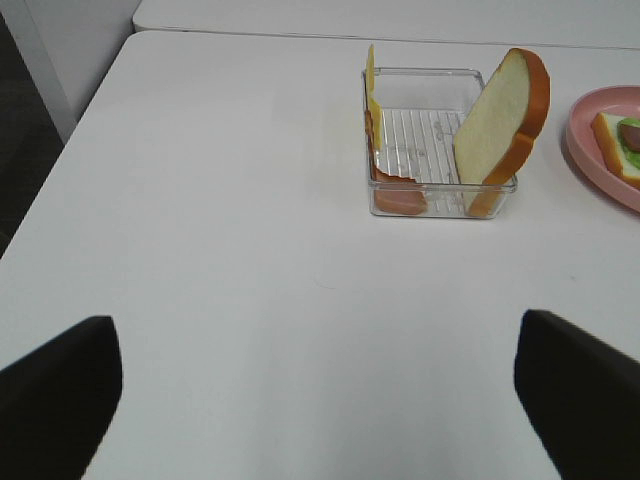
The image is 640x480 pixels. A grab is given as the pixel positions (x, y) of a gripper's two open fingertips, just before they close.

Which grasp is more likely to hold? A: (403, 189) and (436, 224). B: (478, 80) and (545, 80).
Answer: B

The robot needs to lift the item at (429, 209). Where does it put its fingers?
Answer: [[355, 163], [381, 166]]

